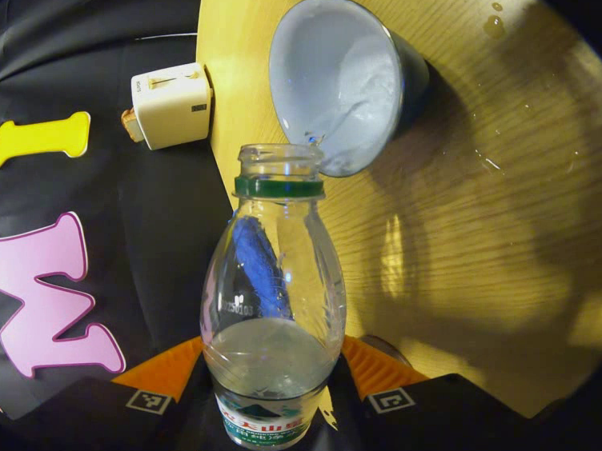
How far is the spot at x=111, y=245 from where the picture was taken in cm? 39.3 cm.
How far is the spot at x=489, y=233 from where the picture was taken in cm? 10.3 cm.
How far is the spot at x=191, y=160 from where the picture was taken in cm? 55.5 cm.
